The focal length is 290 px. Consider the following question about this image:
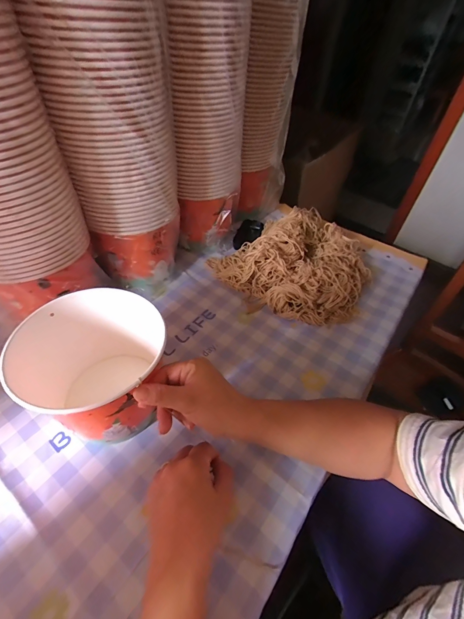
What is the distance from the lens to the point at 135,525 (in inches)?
12.56

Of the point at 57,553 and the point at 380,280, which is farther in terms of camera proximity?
the point at 380,280

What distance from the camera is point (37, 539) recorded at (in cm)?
30.7

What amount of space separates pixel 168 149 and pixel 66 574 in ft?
1.696

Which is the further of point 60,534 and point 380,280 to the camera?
point 380,280

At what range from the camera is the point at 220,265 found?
0.611 meters

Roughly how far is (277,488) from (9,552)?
0.940ft

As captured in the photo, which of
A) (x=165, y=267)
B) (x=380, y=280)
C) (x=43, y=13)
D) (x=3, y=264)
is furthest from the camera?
(x=380, y=280)

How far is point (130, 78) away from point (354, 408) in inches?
18.27

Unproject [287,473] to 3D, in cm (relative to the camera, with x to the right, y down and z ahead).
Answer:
(6.8, 20.0, 36.0)

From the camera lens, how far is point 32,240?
354mm

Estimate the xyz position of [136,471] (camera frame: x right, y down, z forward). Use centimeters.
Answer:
(-11.5, 19.5, 35.4)

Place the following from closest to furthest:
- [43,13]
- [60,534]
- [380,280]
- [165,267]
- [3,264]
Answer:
[43,13]
[60,534]
[3,264]
[165,267]
[380,280]

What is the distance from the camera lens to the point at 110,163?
1.267 feet

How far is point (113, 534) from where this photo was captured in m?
0.313

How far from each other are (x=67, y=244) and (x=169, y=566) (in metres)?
0.374

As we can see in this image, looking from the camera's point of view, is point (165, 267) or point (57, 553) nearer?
point (57, 553)

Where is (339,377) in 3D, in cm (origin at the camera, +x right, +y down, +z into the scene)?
(16.8, 10.6, 46.1)

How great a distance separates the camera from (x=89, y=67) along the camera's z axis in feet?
1.015

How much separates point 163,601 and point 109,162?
45.7cm

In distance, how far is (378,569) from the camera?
0.412 metres

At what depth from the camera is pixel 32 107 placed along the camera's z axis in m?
0.305

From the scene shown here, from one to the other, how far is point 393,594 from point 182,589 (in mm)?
349
